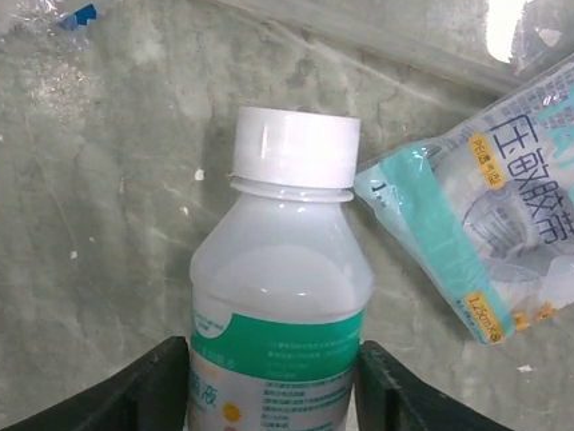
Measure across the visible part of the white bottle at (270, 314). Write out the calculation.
True size ≈ 4.0 cm
Opposite edges: (193, 306), (360, 324)
Size in the image = √((360 − 193)² + (324 − 306)²) = 168 px
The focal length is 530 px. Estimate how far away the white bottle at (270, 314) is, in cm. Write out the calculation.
Depth = focal length × true size ÷ size in the image = 530 × 4.0 ÷ 168 = 12.6 cm
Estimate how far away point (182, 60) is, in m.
0.138
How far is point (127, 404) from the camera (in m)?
0.100
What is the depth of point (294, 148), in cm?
11.2
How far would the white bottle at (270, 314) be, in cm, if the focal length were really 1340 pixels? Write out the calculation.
Depth = focal length × true size ÷ size in the image = 1340 × 4.0 ÷ 168 = 31.9 cm
